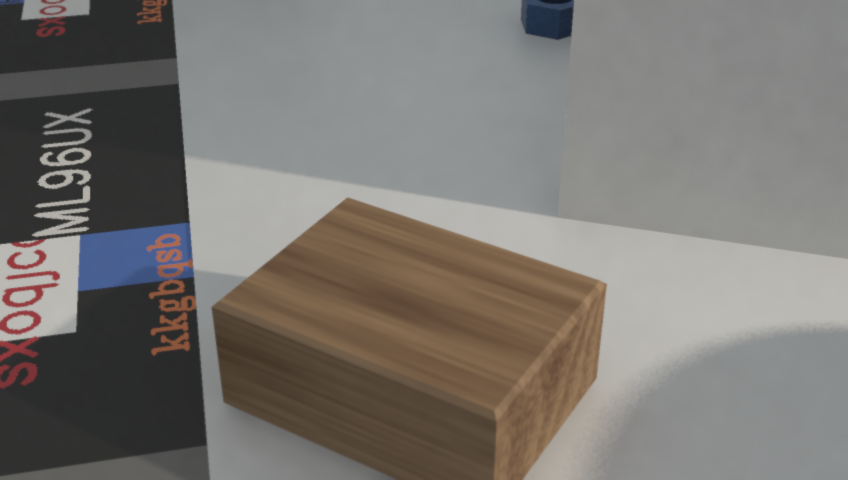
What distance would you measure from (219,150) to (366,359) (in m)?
0.128

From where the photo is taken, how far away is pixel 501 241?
27.7 cm

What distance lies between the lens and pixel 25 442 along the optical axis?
0.222 meters

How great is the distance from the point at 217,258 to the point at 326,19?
138mm

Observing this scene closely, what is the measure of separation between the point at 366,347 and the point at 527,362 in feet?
0.092

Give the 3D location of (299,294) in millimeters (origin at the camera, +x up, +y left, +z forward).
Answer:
(-10, 23, 217)

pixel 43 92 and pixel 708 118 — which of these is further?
pixel 43 92

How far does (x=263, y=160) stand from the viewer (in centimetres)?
30.8

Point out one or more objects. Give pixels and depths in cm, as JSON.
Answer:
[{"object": "block", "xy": [410, 346], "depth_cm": 20.4}]

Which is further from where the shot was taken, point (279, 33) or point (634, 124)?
point (279, 33)

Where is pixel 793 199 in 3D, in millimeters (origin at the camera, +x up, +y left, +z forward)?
(9, -84, 266)

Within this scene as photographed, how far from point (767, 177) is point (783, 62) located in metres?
0.028

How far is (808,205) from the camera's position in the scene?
26.6cm

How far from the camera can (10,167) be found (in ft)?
1.005

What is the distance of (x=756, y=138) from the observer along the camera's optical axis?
0.261m

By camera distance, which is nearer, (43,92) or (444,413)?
(444,413)

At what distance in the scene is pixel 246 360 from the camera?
218 millimetres

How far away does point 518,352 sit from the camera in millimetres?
203
